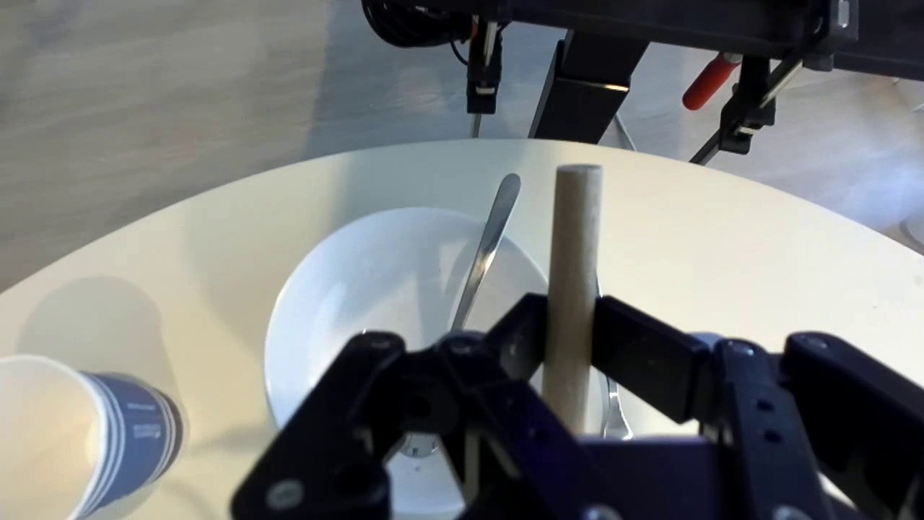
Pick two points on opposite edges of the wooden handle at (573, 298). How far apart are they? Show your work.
Physical span ≈ 1.3 cm
Edge pixels: (547, 297), (595, 300)
Apparent span = √((595 − 547)² + (300 − 297)²) = 48 px
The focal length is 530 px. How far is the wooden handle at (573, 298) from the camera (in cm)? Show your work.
Distance = focal length × physical span ÷ apparent span = 530 × 1.3 ÷ 48 = 14.4 cm
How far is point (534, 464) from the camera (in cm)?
8.1
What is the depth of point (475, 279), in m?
0.330
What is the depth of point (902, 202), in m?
1.227
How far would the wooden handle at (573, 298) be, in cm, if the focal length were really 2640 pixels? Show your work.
Distance = focal length × physical span ÷ apparent span = 2640 × 1.3 ÷ 48 = 71.5 cm
